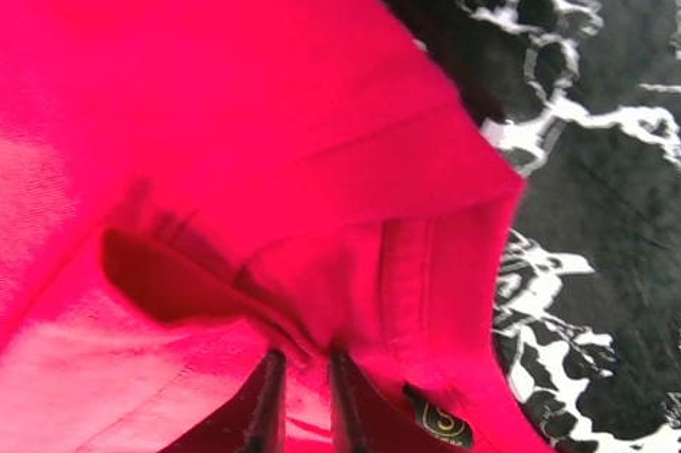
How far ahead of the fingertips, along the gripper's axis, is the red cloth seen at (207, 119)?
Approx. 1.3 cm.
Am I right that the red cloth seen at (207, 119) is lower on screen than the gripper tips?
No.
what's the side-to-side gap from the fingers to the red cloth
Left by 1.8 cm.
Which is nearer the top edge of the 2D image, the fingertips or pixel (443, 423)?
The fingertips.
